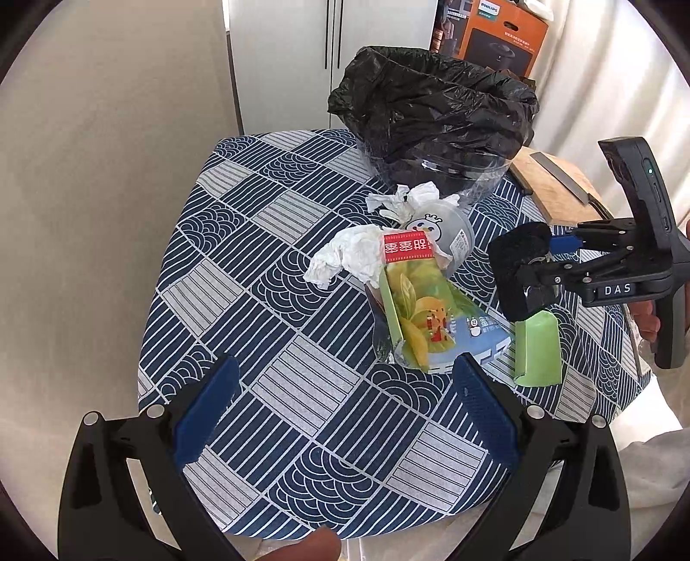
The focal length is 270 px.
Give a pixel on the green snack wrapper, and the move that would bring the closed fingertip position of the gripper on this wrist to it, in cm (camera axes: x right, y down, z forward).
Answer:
(414, 311), offset (5.1, -1.2, 5.7)

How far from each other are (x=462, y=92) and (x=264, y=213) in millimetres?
273

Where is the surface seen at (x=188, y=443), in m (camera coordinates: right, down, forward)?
(-0.050, 0.052, 0.062)

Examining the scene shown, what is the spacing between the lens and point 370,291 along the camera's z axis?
0.825 feet

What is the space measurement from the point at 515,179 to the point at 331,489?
554 millimetres

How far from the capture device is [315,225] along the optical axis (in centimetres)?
31.9

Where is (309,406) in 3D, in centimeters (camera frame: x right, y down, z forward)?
(-3.1, 11.2, 21.6)

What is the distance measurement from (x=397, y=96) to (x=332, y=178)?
16.8 centimetres

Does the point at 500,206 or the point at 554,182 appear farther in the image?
the point at 554,182

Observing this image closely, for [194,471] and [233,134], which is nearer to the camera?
[194,471]

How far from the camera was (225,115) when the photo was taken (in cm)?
96.9

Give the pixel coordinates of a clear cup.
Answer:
(449, 231)

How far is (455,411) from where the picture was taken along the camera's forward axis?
0.713ft

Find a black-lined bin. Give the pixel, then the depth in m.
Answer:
(436, 117), 0.210 m

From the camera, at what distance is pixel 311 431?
20.4 cm

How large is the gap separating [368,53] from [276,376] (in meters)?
0.35

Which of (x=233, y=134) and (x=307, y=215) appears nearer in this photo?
(x=307, y=215)

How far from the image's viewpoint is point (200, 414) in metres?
0.07

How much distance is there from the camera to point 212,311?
255 millimetres

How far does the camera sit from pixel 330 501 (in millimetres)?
170
